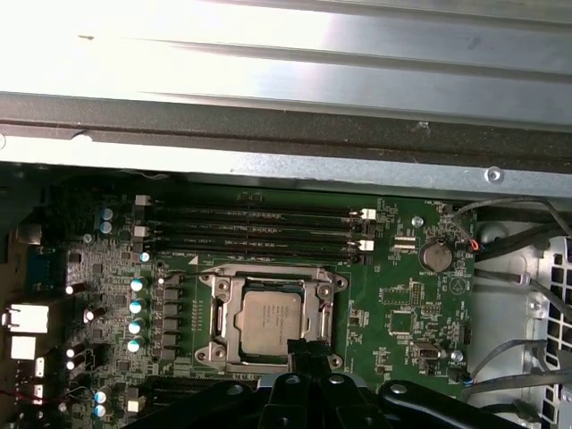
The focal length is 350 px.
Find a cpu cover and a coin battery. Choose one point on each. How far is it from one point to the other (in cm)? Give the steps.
Cpu cover: at (222, 314), depth ≈ 24.0 cm
Coin battery: at (437, 257), depth ≈ 24.5 cm
Difference across the image ≈ 15.3 cm
Depth difference = 24.5 - 24.0 = 0.5 cm
Distance = sqrt(difference across the image^2 + depth difference^2) = sqrt(15.3^2 + 0.5^2) = 15.3 cm
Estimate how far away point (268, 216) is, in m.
0.24
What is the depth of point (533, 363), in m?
0.27
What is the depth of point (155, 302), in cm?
24.3
